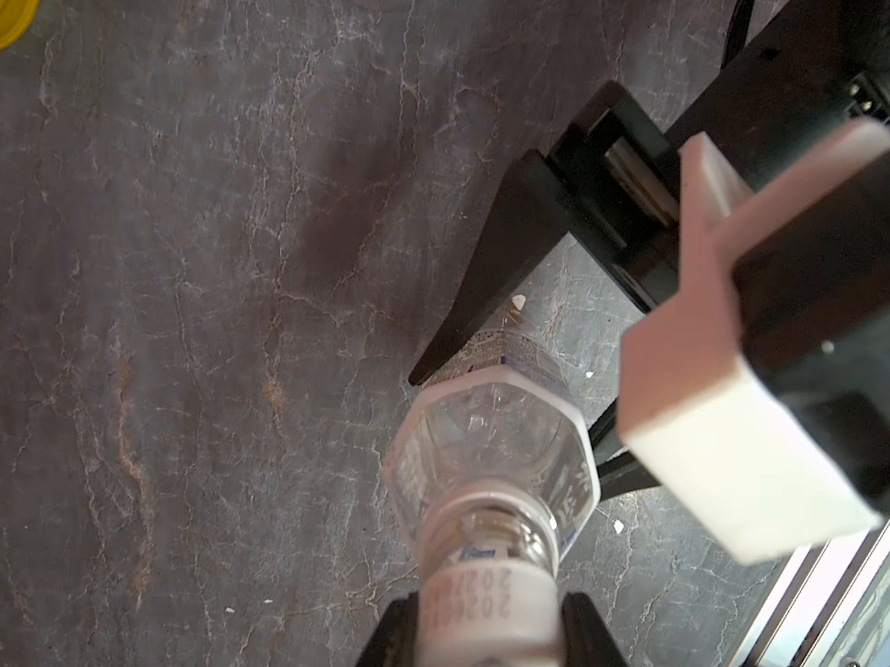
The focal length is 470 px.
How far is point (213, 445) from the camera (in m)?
0.31
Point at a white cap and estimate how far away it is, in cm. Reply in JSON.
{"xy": [491, 622], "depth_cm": 7.9}
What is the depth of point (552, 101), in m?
0.27
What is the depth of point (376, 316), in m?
0.30
